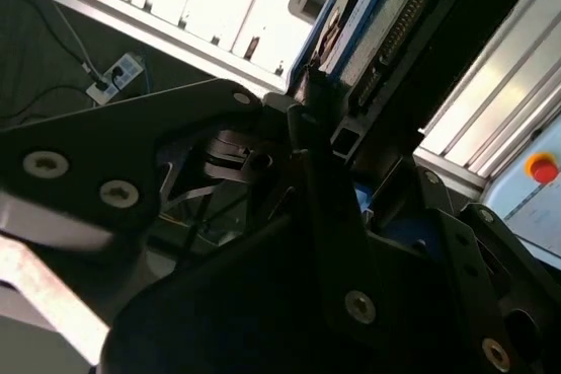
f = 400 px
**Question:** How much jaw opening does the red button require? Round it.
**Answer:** 0.03 metres.

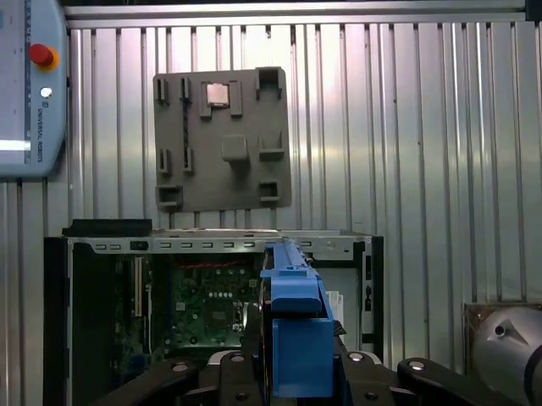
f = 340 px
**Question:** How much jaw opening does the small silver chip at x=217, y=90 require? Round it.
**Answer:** 0.03 metres.

